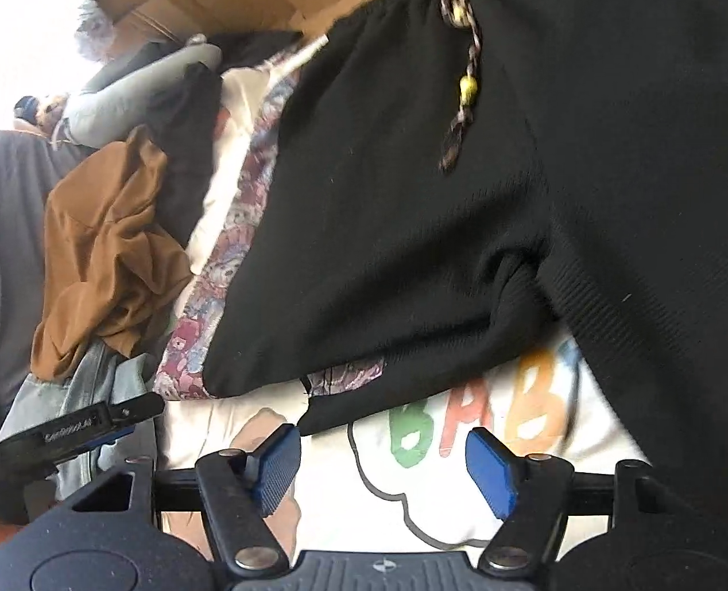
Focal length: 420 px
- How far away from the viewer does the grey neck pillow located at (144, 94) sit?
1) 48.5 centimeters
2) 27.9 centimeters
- 1
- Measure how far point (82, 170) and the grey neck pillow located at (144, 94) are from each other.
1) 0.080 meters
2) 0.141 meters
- 2
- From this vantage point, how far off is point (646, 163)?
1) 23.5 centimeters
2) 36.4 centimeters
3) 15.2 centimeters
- 3
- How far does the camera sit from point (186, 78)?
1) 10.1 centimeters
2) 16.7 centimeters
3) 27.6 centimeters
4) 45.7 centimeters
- 4
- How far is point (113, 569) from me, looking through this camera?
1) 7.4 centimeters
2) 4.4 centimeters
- 2
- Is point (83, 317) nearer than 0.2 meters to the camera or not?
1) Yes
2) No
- 2
